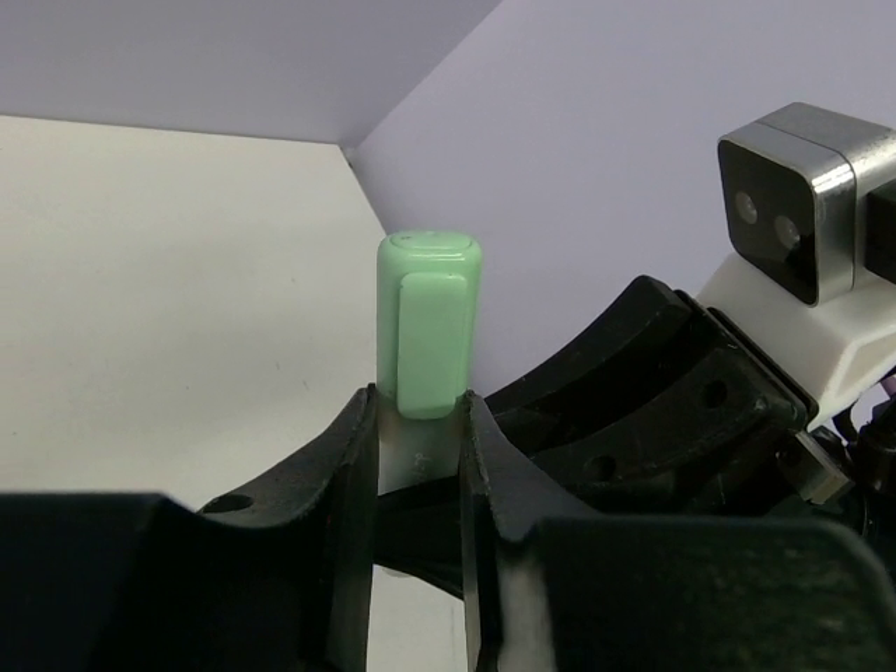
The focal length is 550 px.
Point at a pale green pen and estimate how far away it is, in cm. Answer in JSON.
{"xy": [427, 269], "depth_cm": 11.9}
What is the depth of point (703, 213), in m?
0.644
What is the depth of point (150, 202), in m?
0.558
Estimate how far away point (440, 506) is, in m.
0.149
